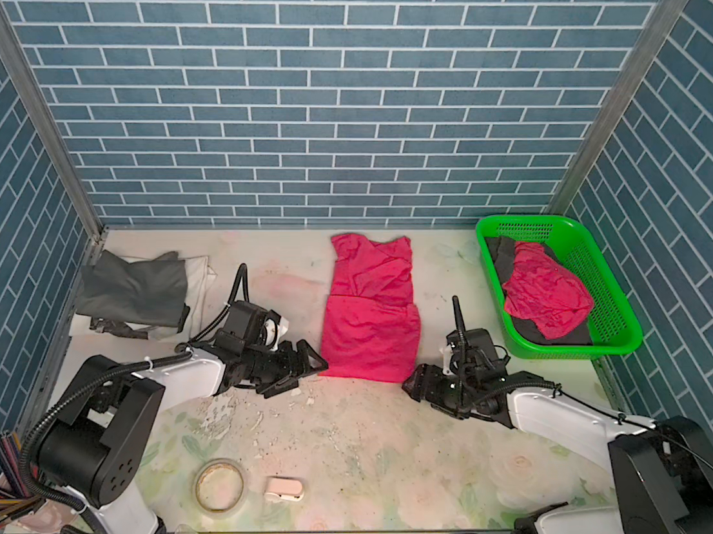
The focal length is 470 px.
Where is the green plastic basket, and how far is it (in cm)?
(617, 329), 97.5 cm
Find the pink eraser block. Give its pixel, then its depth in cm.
(287, 487), 80.3 cm
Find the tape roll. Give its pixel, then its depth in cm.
(219, 486), 83.4 cm
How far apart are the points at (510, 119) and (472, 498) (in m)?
0.772
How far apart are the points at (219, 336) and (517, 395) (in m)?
0.444
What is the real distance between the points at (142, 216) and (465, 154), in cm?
82.5
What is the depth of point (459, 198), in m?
1.201
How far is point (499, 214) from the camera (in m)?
1.226
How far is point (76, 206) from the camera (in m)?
1.182
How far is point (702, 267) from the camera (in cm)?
79.1
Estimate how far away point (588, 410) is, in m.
0.545
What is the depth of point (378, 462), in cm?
86.2
